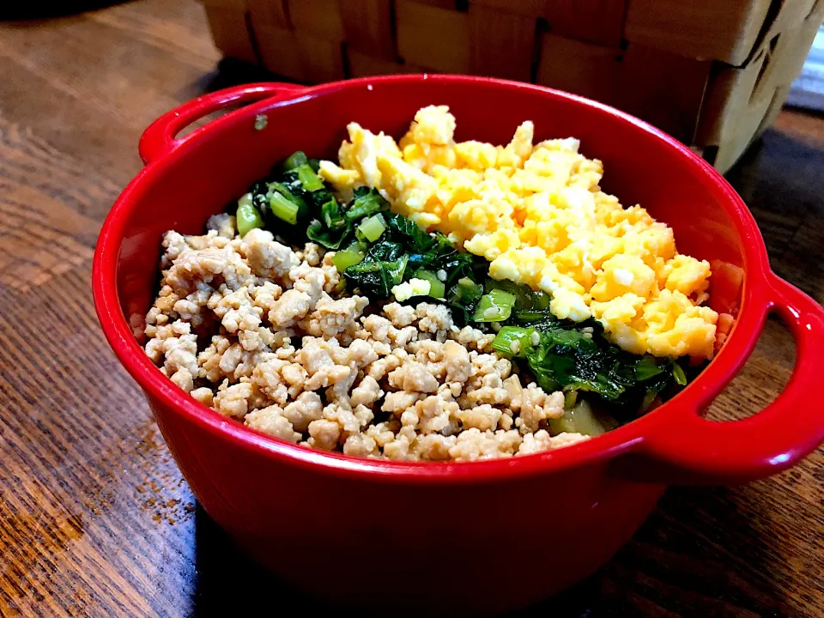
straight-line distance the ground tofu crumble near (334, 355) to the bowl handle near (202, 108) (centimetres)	8.3
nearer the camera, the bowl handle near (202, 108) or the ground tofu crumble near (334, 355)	ground tofu crumble
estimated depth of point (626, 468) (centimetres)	16.5
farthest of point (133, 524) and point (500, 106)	point (500, 106)
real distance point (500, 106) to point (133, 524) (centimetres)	13.8
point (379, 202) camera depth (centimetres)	24.2
